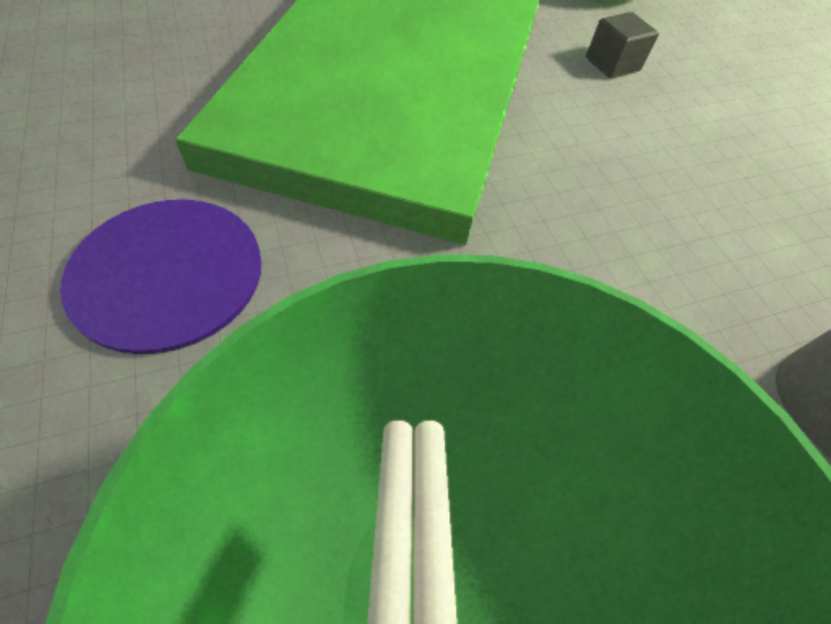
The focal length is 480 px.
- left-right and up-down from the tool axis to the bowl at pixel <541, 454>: 4.9 cm right, then 4.0 cm down
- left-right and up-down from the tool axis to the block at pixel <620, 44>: 13.7 cm right, then 9.4 cm up
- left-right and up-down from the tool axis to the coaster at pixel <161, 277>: 11.6 cm left, then 0.2 cm up
